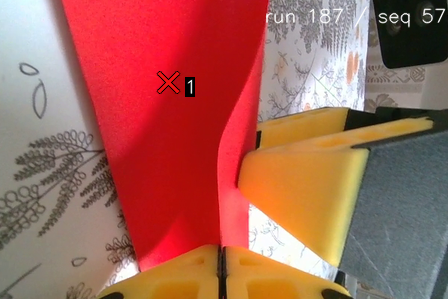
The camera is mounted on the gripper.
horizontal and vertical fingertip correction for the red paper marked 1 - left: 1 inch, up: 2 inches
